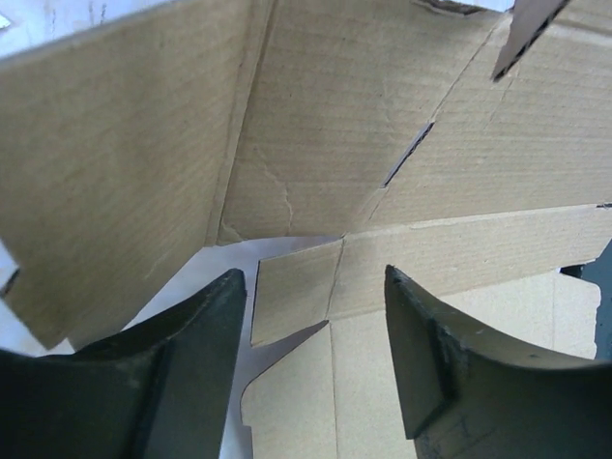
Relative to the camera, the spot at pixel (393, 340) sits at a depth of 13 cm.
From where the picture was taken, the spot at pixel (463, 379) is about 7 cm away.
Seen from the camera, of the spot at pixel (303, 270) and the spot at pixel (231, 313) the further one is the spot at pixel (303, 270).
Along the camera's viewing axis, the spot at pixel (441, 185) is 14 cm out.
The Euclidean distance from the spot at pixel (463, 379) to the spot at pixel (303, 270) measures 9 cm.
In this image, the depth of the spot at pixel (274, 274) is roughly 14 cm.
